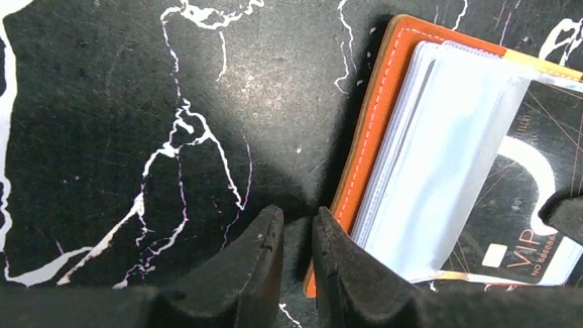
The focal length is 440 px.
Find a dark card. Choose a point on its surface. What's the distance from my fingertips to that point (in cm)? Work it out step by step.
Where the fingertips would meet: at (294, 214), depth ≈ 14.9 cm
Dark card: at (560, 128), depth ≈ 17.0 cm
Ahead = object depth - fingertip depth = 17.0 - 14.9 = 2.1 cm
Right of the fingertips ≈ 10.4 cm
Down from the fingertips ≈ -3.1 cm
Straight-line distance = sqrt(ahead^2 + right^2 + down^2) = sqrt(2.1^2 + 10.4^2 + (-3.1)^2) = 11.1 cm
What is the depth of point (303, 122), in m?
0.140
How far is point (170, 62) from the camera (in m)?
0.115
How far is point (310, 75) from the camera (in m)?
0.134
